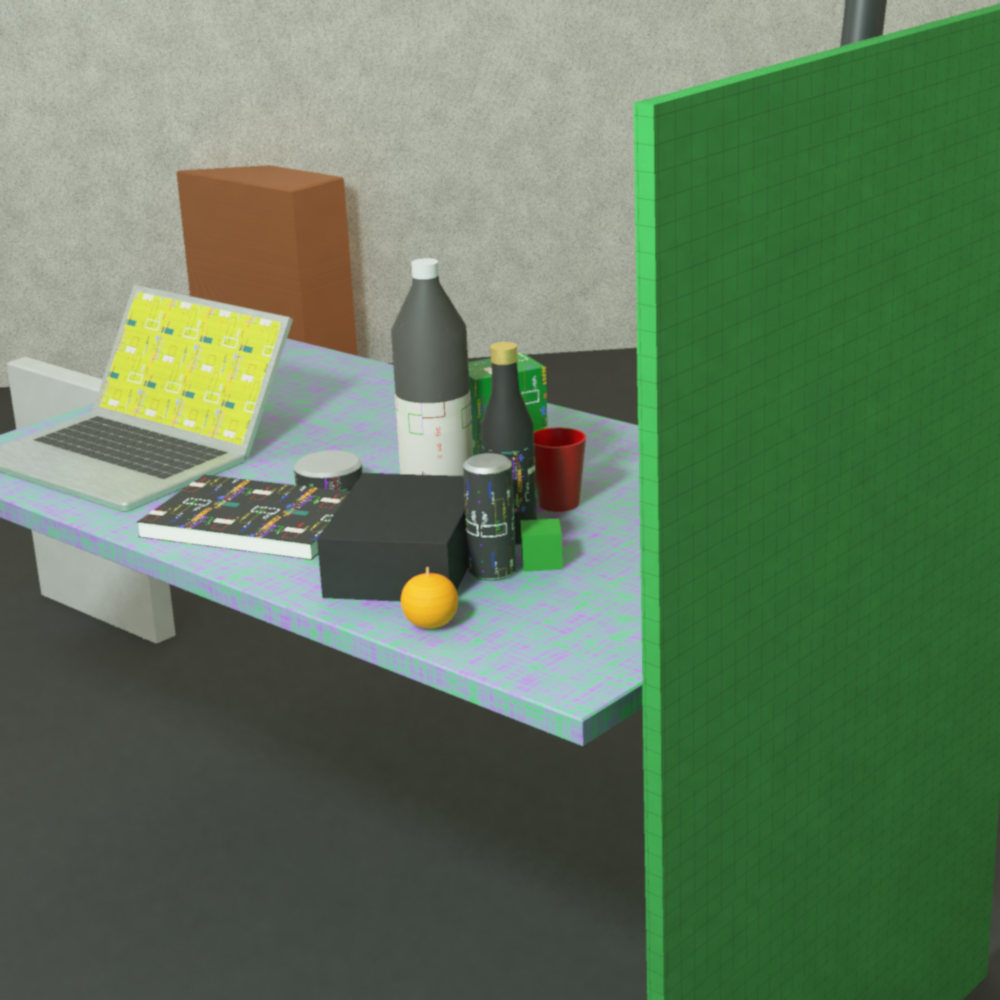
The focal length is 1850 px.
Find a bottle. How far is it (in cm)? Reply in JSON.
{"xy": [431, 378], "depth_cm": 212.8}
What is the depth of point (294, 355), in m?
2.841
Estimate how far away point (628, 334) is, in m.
4.890
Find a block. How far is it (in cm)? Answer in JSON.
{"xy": [541, 545], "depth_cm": 205.9}
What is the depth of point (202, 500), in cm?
225.5
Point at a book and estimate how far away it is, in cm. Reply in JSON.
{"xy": [245, 516], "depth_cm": 220.2}
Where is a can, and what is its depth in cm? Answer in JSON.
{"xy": [489, 517], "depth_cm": 201.7}
